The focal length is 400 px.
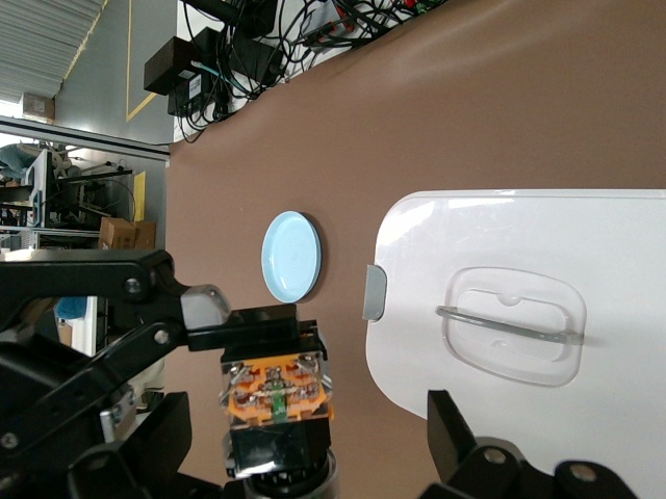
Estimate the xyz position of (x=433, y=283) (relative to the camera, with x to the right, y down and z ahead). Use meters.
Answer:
(0.100, 0.033, 0.413)

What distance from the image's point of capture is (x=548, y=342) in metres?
0.331

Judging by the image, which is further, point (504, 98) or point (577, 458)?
point (504, 98)

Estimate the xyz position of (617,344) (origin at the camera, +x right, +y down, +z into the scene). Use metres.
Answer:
(0.210, 0.070, 0.297)

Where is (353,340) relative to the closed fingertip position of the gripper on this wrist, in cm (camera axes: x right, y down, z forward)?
(4.2, 9.5, 53.3)

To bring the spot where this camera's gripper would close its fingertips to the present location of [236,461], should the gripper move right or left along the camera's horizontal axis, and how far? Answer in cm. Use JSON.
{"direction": "left", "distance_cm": 2.2}

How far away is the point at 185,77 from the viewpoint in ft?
3.637

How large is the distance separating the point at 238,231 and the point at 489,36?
674 millimetres

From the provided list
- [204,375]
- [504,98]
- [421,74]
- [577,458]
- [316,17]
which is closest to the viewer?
[577,458]

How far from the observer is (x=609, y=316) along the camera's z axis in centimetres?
30.1

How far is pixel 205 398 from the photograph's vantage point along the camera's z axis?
1104 mm

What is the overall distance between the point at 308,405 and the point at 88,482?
0.064 m

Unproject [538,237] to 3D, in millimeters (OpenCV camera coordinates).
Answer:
(173, -12, 341)

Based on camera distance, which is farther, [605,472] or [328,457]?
[328,457]

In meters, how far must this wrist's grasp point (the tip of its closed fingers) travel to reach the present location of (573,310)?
0.255

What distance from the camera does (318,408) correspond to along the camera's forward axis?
13.7 centimetres

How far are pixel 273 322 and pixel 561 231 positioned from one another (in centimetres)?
28.2

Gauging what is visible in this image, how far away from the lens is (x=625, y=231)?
0.970 feet

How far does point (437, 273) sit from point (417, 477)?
0.362m

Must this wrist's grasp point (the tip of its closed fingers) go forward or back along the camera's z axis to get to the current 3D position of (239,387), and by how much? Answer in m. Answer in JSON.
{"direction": "back", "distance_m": 0.029}

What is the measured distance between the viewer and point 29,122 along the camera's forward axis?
1.060 meters

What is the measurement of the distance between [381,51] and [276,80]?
12.02 inches

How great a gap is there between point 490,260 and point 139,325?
0.314 meters

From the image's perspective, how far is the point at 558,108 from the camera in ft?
1.550

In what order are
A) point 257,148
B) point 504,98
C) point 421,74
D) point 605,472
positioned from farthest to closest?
1. point 257,148
2. point 421,74
3. point 504,98
4. point 605,472

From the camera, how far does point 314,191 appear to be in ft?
2.585

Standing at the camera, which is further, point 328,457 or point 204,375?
point 204,375
